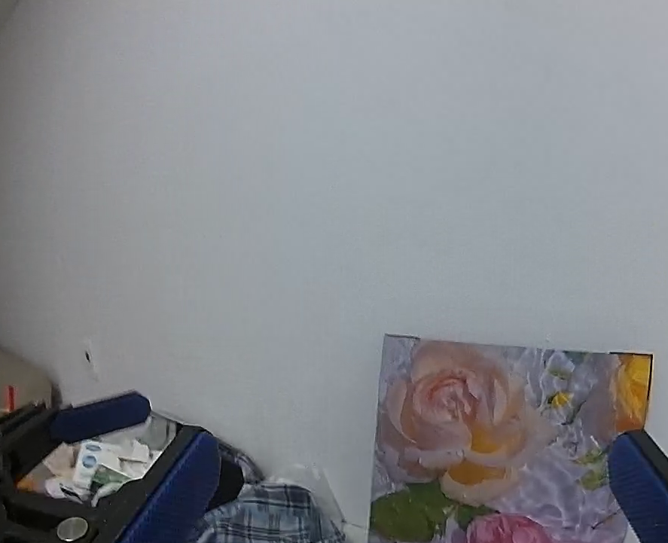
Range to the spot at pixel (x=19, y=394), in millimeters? 1199
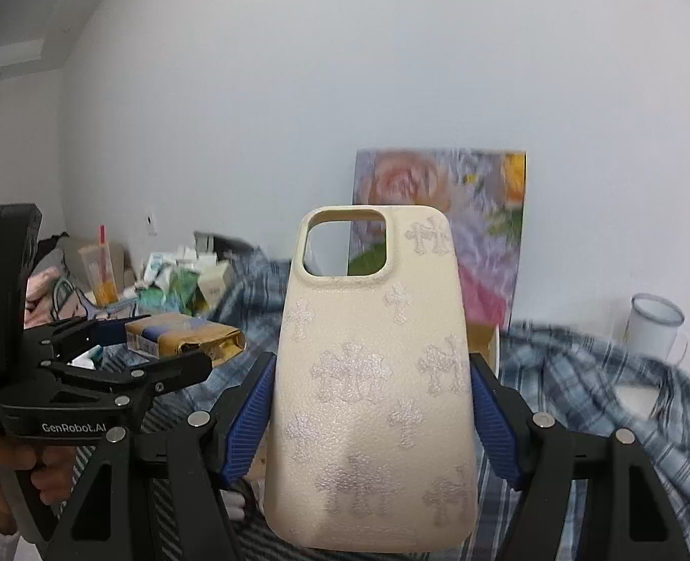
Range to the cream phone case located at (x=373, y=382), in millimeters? 100
